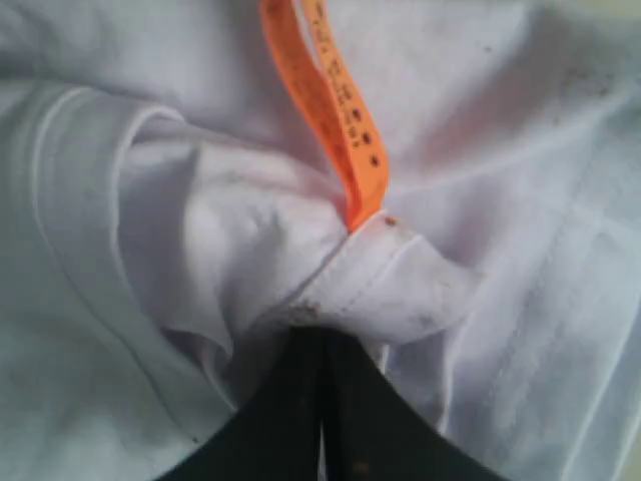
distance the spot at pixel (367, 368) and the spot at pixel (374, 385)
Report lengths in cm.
0.6

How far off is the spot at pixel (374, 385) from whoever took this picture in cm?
8.7

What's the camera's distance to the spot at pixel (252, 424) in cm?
7.4

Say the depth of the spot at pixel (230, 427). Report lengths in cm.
7.4

